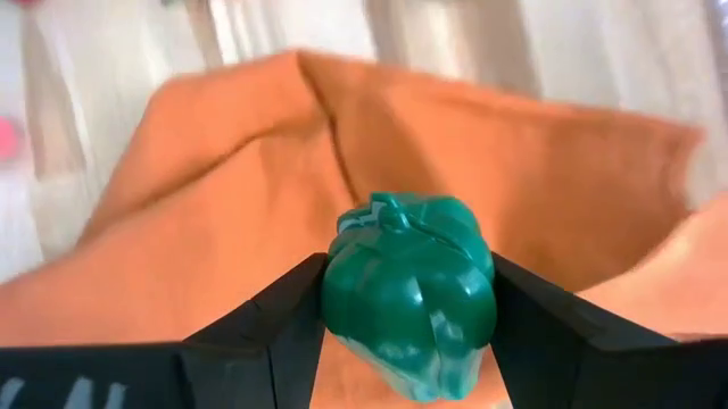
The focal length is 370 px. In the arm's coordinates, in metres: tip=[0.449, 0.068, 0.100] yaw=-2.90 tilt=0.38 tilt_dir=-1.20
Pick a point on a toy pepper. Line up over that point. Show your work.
Toy pepper: pixel (410, 291)
Where the gripper would land: (407, 267)
Offset right in the image ≈ 0.000 m
Offset up in the image ≈ -0.001 m
Image right, in the arm's axes = (cos(yaw), sin(yaw)) = (cos(-2.90), sin(-2.90)) = (-0.971, -0.239)
Image up, in the arm's axes = (-sin(yaw), cos(yaw)) = (0.239, -0.971)
Move = offset right * image right + offset up * image up = 0.000 * (-0.971, -0.239) + (-0.001) * (0.239, -0.971) = (0.000, 0.001) m
Target = tip + move = (0.449, 0.068) + (0.000, 0.001) = (0.449, 0.069) m
Distance to move = sqrt(0.000^2 + 0.001^2) = 0.001 m
Lined up before moving (within 0.02 m)? 0.001 < 0.02, so yes
